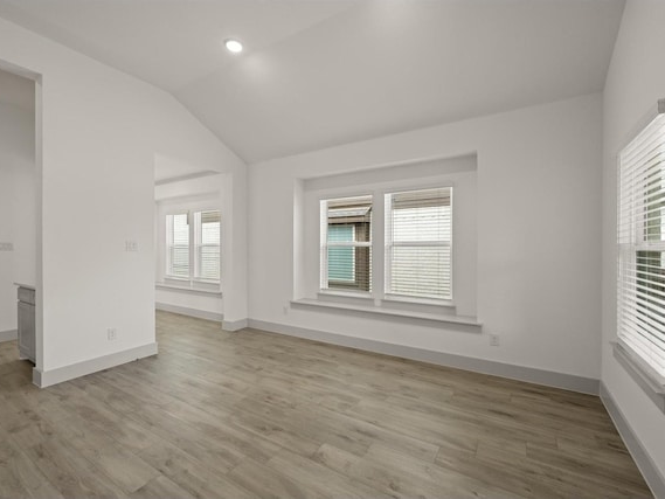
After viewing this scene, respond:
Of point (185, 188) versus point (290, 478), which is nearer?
point (290, 478)

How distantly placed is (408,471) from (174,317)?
539cm

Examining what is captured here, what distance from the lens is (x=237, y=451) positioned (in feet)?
6.92

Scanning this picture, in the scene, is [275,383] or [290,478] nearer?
[290,478]

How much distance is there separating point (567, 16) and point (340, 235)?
3.29m

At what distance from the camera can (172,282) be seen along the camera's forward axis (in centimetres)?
686

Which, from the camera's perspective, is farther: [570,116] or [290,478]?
[570,116]

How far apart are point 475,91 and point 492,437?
116 inches

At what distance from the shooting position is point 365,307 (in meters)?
4.31

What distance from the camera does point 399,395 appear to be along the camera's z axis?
9.54ft

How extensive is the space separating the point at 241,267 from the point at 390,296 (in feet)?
7.94

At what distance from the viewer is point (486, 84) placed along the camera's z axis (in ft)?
10.0

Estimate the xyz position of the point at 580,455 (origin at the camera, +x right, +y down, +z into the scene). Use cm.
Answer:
(155, 129, 204)

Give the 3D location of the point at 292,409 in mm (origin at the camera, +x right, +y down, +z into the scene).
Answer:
(-318, 1290, 2666)

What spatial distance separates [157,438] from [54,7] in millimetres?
3531

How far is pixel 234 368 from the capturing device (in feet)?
11.7

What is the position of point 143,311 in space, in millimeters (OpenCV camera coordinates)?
(-2266, 742, 3995)

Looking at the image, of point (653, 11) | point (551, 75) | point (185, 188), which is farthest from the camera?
point (185, 188)

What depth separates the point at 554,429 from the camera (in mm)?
2330

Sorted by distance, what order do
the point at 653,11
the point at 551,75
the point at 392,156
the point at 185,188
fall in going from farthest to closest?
the point at 185,188 → the point at 392,156 → the point at 551,75 → the point at 653,11

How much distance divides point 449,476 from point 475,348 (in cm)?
181

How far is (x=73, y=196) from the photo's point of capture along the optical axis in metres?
3.37

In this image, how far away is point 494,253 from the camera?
11.0ft
